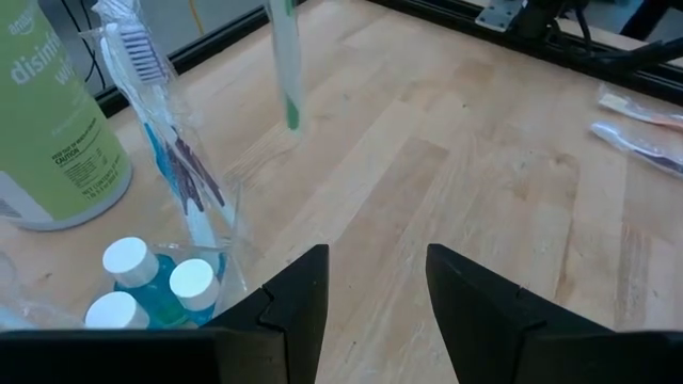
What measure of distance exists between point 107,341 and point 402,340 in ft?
0.840

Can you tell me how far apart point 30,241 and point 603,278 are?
0.501 m

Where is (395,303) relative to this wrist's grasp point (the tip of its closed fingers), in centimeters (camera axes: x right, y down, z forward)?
(3.1, 6.9, 17.1)

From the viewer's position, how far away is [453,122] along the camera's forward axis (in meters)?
0.428

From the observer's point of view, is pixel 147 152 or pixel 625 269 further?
pixel 147 152

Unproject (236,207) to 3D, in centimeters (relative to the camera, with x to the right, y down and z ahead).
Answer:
(-10.2, 1.1, 32.8)

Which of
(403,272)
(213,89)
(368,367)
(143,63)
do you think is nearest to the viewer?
(143,63)

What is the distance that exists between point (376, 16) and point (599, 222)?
0.455 m

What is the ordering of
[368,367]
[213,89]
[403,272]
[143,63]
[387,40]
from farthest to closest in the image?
[387,40], [213,89], [403,272], [368,367], [143,63]

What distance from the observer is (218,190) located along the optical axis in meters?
0.242

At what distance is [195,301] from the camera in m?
0.180

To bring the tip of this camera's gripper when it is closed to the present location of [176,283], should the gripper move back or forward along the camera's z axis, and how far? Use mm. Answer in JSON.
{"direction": "forward", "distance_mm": 70}

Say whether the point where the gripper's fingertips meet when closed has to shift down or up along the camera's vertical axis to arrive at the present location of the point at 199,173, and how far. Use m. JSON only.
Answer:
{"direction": "up", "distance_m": 0.034}

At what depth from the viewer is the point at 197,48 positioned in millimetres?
460

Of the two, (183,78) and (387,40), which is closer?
(183,78)

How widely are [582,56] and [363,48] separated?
32.6cm

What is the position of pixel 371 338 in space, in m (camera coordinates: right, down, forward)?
(0.021, 0.109, 0.263)

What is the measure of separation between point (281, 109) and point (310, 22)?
22.1 centimetres

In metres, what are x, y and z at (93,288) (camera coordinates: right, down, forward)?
(-0.198, 0.074, 0.271)

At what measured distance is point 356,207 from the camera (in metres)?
0.338

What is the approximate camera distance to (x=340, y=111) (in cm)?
42.5

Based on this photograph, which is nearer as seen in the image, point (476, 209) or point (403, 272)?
point (403, 272)

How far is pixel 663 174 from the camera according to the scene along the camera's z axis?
1.298ft

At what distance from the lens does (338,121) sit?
0.413m

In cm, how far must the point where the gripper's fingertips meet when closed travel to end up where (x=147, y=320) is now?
14.0

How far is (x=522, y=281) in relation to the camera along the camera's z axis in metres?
0.301

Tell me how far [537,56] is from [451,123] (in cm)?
23.6
